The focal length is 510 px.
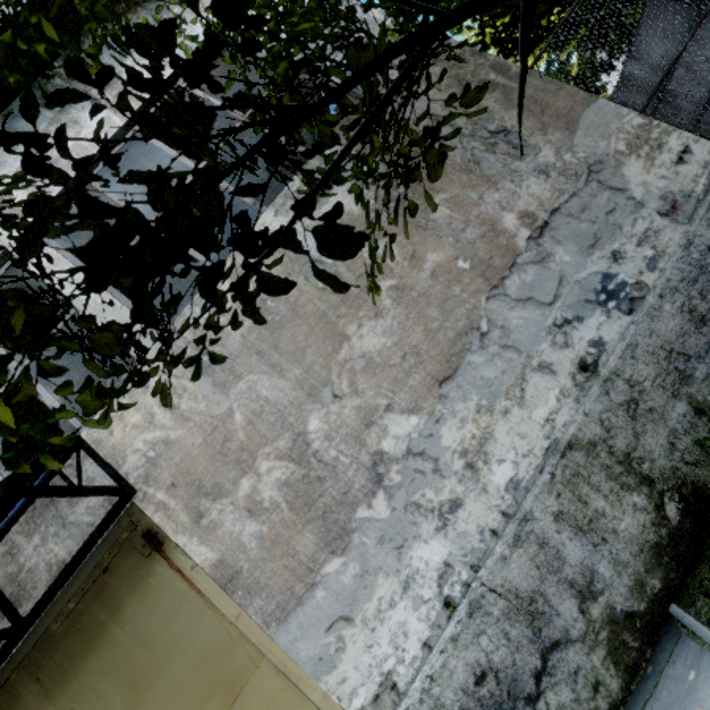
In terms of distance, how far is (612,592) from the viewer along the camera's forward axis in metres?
4.22

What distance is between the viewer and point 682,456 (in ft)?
14.2

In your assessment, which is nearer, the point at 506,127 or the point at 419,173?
the point at 419,173

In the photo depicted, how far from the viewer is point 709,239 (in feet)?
15.3

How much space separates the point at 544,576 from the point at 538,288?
2591 millimetres

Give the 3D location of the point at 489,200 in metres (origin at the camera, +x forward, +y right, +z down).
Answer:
(5.30, 1.49, -1.72)

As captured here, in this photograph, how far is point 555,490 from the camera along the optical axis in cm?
449

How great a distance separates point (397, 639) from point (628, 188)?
484 centimetres

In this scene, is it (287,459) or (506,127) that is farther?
(506,127)

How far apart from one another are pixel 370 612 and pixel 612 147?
17.1 feet

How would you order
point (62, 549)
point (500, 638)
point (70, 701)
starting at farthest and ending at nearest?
point (62, 549), point (70, 701), point (500, 638)

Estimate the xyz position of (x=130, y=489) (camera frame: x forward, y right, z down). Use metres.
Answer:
(5.30, -2.17, 1.27)

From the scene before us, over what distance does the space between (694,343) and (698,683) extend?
266 centimetres

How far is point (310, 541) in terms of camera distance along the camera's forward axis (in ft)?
16.0

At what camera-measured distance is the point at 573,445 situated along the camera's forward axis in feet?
14.9

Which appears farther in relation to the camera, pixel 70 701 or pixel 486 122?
pixel 486 122

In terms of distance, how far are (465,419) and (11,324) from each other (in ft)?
11.7

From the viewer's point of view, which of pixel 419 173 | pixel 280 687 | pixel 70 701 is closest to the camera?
pixel 419 173

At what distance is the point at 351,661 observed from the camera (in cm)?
456

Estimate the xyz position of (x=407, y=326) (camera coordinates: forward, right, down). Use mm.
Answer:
(5162, 554, -320)

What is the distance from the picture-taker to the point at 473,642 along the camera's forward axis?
4377 millimetres

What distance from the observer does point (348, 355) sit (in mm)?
5227

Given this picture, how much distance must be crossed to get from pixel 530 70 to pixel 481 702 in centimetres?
637
